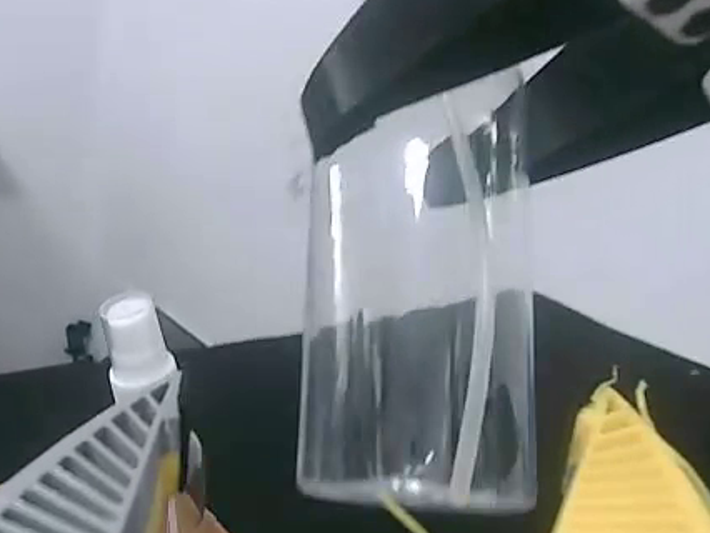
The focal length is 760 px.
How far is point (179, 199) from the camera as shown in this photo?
1.426 metres

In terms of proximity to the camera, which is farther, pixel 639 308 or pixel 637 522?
pixel 639 308

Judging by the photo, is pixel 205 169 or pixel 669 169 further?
pixel 205 169

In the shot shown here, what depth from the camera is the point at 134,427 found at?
0.352 ft

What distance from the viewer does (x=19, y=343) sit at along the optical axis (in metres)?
1.677

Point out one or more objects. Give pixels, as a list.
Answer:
- held bottle (417,338)

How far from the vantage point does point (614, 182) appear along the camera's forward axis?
32.37 inches

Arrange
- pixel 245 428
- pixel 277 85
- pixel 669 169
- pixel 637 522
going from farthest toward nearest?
1. pixel 277 85
2. pixel 669 169
3. pixel 245 428
4. pixel 637 522

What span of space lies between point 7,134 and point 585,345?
4.202 ft

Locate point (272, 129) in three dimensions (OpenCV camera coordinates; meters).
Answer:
(-0.128, -0.215, 1.170)

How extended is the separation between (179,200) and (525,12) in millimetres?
1368

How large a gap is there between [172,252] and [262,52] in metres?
0.490

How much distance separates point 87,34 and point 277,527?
1402 millimetres

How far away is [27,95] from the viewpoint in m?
1.528

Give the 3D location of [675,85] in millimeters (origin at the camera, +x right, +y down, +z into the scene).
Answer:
(62, -35, 155)

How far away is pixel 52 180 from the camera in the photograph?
1.590 meters

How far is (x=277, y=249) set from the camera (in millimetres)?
1213

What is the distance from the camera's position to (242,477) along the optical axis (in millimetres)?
422
